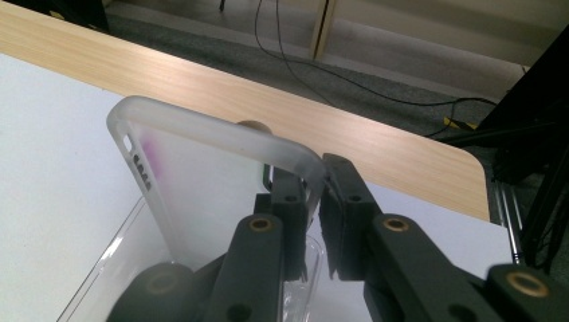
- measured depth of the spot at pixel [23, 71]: 0.292m.
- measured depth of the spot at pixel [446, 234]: 0.243m.
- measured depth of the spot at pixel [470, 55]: 1.681m.
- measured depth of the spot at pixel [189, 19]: 1.624m.
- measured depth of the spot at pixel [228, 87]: 0.345m.
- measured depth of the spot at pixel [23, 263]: 0.194m.
